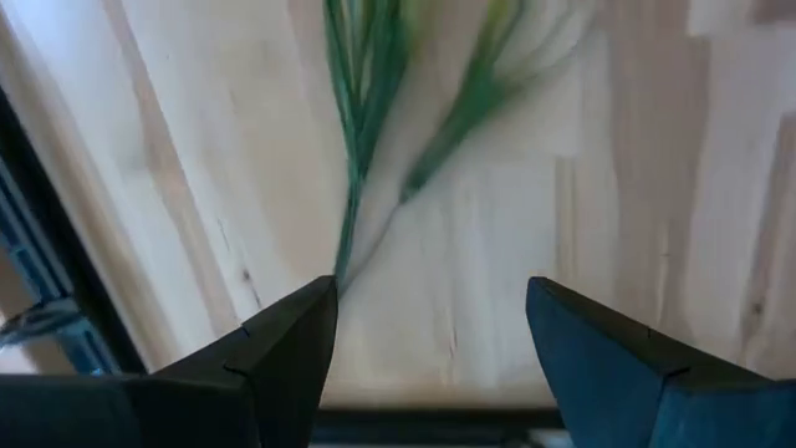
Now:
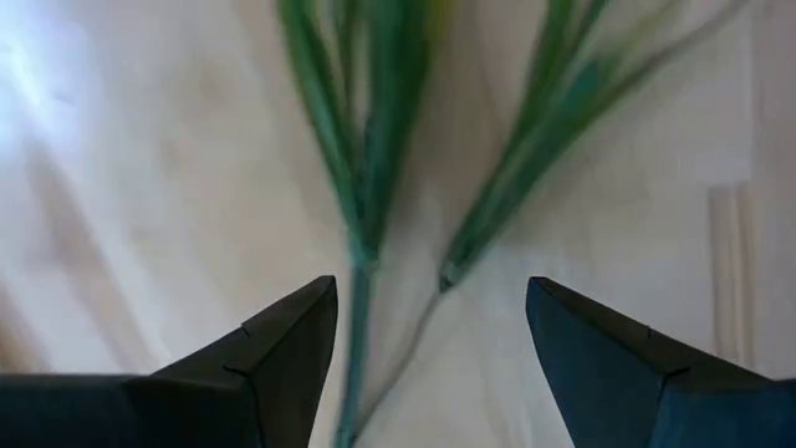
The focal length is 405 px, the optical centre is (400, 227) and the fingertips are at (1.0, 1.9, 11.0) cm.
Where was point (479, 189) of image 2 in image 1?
[428, 140]
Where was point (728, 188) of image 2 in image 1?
[566, 158]
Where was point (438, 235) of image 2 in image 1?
[402, 164]
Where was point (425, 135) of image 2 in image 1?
[400, 103]
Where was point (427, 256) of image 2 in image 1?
[394, 178]
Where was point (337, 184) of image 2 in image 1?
[345, 131]
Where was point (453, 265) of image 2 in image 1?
[409, 186]
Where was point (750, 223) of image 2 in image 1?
[577, 180]
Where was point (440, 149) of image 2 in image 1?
[408, 113]
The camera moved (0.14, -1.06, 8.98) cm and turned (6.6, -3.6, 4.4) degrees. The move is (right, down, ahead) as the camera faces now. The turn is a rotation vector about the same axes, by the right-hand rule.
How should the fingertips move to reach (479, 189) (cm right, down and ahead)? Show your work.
Same point in image 1: (428, 140)
Lens distortion: small
Without the rotation = (428, 140) rotated by (-6.6, 3.6, -4.4) degrees = (448, 185)
Parallax in x = 448 − 479 = -31 px
Pixels from centre = 448 − 400 = 48 px
Depth = (focal length × move right − pixels from centre × move ahead) / parallax = (405 × 0.14 − 48 × 8.98) / (-31) = (56.7 − 431.04) / (-31) = -374.34 / (-31) = 12.1 cm
Right of the camera = (x − centre x) × depth / focal length = (479 − 400) × 12.1 / 405 = 2.4 cm
Down from the camera = (y − centre y) × depth / focal length = (189 − 227) × 12.1 / 405 = -1.1 cm
From the fingertips = (right, down, depth) − fingertips = (2.4, -1.1, 12.1) − (1.0, 1.9, 11.0) = (1.4, -3.0, 1.1) cm
Between the fingers? no
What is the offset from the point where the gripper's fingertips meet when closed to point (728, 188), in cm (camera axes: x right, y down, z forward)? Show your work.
Same point in image 1: (566, 158)
Lens distortion: small
Without the rotation = (566, 158) rotated by (-6.6, 3.6, -4.4) degrees = (590, 190)
Parallax in x = 590 − 728 = -138 px
Pixels from centre = 590 − 400 = 190 px
Depth = (focal length × move right − pixels from centre × move ahead) / parallax = (405 × 0.14 − 190 × 8.98) / (-138) = (56.7 − 1706.2) / (-138) = -1649.5 / (-138) = 12.0 cm
Right of the camera ≈ 9.9 cm
Down from the camera ≈ -1.2 cm
From the fingertips = (right, down, depth) − fingertips = (9.9, -1.2, 12.0) − (1.0, 1.9, 11.0) = (8.9, -3.1, 1.0) cm
Between the fingers? no
